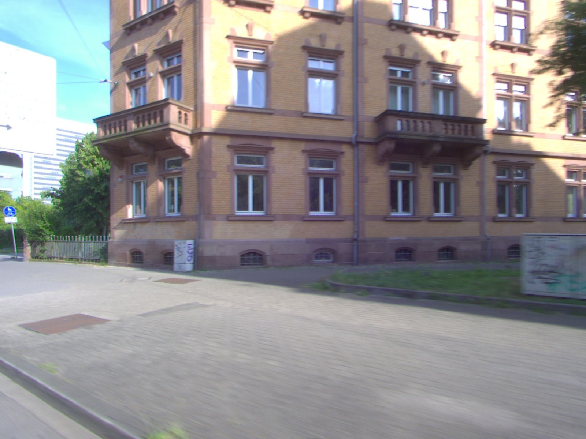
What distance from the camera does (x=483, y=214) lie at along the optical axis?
14.9m

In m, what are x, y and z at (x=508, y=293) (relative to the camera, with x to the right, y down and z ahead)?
(3.76, 1.25, 6.07)

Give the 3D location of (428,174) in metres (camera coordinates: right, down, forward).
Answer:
(5.53, -1.77, 14.37)

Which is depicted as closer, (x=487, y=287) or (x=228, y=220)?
(x=487, y=287)

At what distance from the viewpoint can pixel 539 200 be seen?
15799mm

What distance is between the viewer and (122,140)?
1391cm

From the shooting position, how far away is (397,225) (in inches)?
550

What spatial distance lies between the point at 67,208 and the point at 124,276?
36.0m

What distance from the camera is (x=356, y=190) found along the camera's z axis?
13674 millimetres

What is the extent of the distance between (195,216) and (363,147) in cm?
670

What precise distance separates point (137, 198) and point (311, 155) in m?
7.47

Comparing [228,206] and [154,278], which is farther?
[228,206]

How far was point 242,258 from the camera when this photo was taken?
12.9m

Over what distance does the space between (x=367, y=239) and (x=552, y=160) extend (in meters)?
9.99

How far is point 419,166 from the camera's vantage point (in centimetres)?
1428

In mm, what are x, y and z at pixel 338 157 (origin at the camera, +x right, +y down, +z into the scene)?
(1738, -2274, 13727)

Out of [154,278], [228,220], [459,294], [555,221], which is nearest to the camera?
[459,294]

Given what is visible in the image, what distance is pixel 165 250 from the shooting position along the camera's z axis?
44.4 ft

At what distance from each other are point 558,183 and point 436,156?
6.95 metres

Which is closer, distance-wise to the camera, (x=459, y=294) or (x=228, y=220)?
(x=459, y=294)

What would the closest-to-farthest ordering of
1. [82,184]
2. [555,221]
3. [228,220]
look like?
[228,220]
[555,221]
[82,184]

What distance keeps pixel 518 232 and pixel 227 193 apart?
1265 centimetres

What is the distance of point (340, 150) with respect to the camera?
44.8 ft
